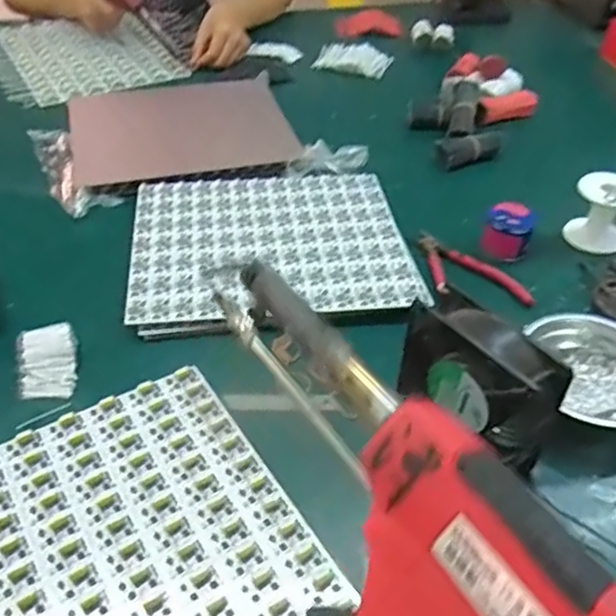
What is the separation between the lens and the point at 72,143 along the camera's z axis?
85.6 centimetres

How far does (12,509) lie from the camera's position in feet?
1.571

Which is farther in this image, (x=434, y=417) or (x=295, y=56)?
(x=295, y=56)

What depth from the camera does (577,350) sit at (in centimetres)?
60.6

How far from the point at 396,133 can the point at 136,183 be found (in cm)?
39.0

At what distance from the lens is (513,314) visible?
0.672 metres

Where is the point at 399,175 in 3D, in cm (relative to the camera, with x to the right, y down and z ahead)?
(11.8, -17.1, 84.6)

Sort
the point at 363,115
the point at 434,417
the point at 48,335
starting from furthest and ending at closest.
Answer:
the point at 363,115 > the point at 48,335 > the point at 434,417

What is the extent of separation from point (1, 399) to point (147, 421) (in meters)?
0.132

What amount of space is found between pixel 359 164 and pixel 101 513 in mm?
545

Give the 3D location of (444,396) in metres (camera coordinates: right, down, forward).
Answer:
(0.107, 0.070, 0.515)

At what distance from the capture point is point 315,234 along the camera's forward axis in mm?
725

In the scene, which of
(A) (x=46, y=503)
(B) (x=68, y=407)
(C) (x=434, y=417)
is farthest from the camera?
(B) (x=68, y=407)

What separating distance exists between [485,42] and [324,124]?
46.6cm

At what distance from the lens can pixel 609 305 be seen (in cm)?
67.5

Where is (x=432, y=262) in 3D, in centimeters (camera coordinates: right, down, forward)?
(13.7, -5.0, 71.9)

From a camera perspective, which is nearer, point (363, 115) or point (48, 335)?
point (48, 335)

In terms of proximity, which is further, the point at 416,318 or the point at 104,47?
the point at 104,47

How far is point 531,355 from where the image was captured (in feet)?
1.550

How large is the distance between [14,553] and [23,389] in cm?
15.9

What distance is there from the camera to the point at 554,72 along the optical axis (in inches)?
45.92

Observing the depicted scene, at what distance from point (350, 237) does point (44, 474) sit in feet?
1.300

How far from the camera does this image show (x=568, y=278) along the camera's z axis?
719mm
